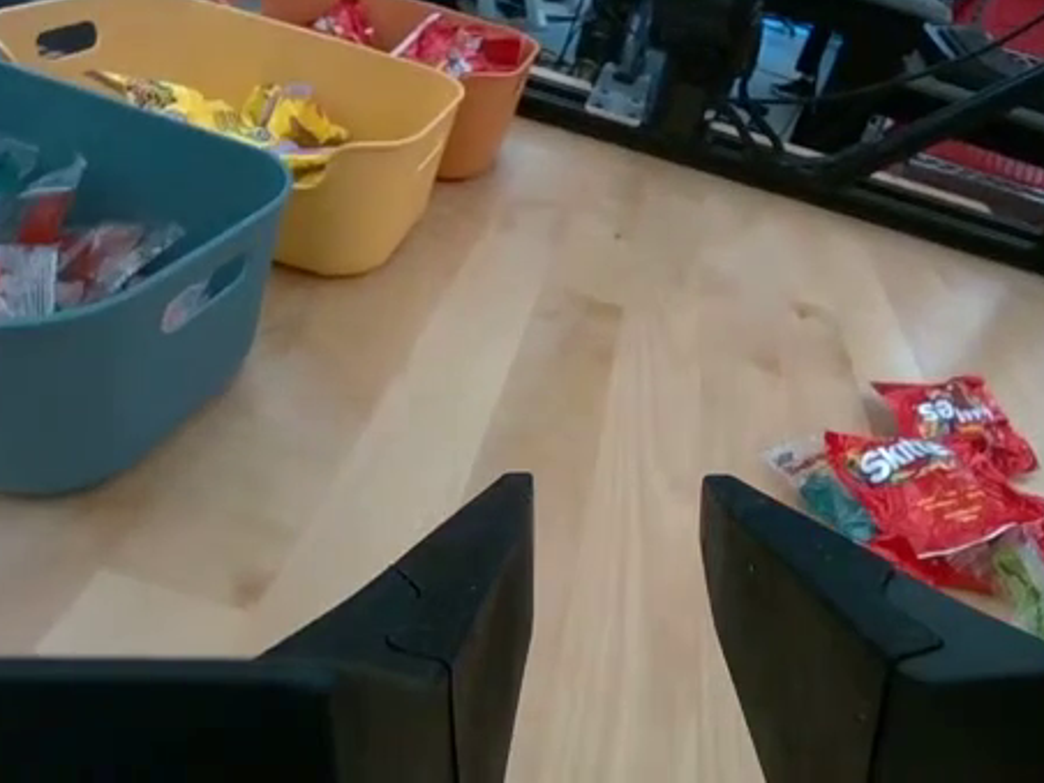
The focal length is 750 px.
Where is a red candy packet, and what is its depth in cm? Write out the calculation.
Pixel: (950, 409)
Edges: (884, 383), (1022, 437)
Apparent size = sqrt((1022 - 884)**2 + (437 - 383)**2) = 148 px
Actual size ~ 7.7 cm
Depth = focal length * actual size / apparent size = 750 * 7.7 / 148 = 39.0 cm
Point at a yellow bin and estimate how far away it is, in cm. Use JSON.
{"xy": [179, 40], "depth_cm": 43.4}
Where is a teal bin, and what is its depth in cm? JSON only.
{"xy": [45, 400], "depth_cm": 20.4}
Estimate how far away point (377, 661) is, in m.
0.06
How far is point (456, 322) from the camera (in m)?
0.38
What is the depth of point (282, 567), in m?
0.24
